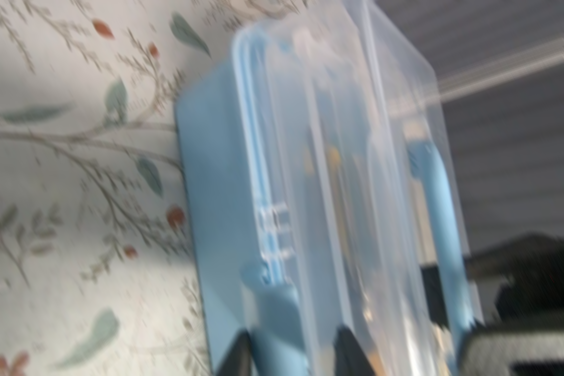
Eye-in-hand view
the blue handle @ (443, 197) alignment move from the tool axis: right 6.0 cm / up 3.1 cm
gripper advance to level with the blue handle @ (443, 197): 3.6 cm
